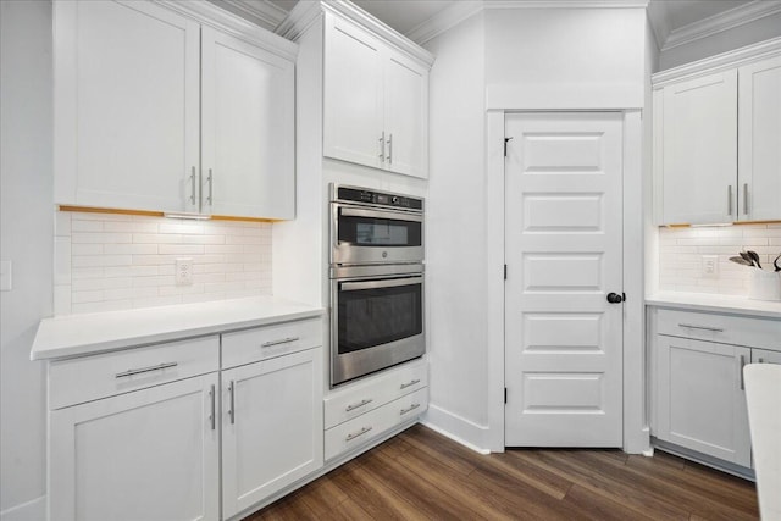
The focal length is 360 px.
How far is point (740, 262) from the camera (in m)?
2.301
